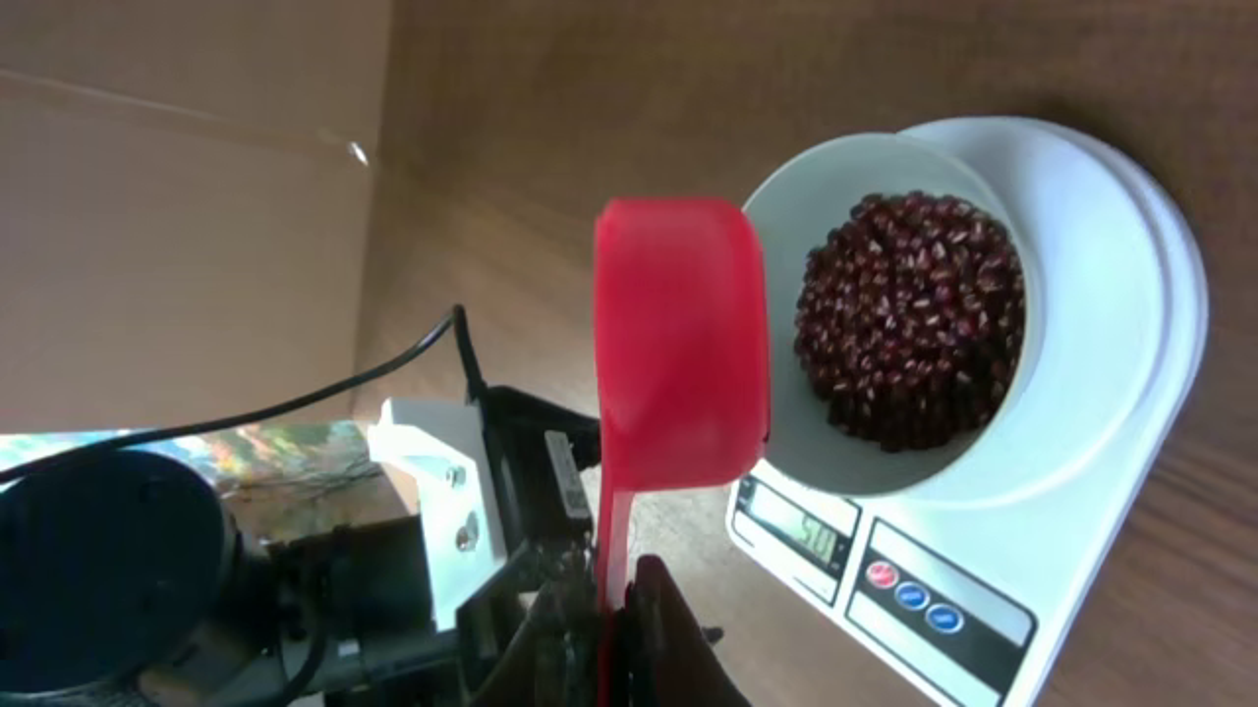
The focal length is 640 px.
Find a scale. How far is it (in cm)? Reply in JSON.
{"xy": [946, 568], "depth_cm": 24.7}
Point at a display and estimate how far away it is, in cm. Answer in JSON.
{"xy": [775, 511], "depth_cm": 31.7}
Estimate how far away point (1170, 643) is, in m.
0.211
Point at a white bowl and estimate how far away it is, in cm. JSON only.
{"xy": [875, 163], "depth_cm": 22.0}
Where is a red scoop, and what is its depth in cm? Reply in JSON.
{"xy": [700, 389], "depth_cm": 8.2}
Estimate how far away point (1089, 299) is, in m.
0.195
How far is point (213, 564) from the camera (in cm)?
15.7
